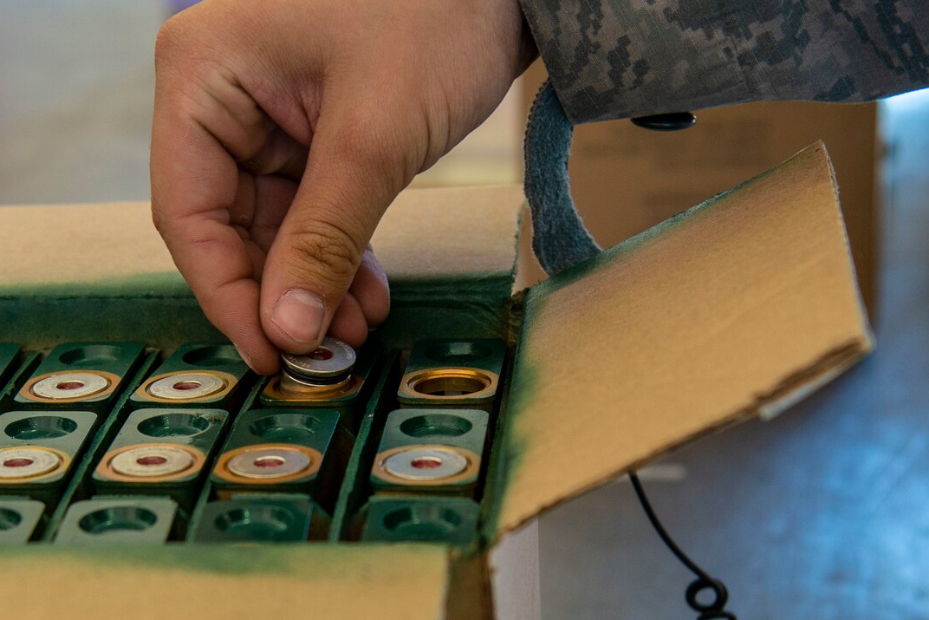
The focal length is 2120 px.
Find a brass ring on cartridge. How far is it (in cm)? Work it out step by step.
Position in the image: (150, 462)
Endpoints: (94, 467), (207, 459)
Apparent span = √((207 − 94)² + (467 − 459)²) = 113 px
True span ≈ 3.3 cm
Distance from the camera = focal length × true span / apparent span = 2120 × 3.3 / 113 = 61.9 cm
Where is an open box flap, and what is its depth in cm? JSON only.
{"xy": [152, 289], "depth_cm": 71.2}
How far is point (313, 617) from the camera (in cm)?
52.2
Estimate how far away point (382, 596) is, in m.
0.527
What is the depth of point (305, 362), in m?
0.668
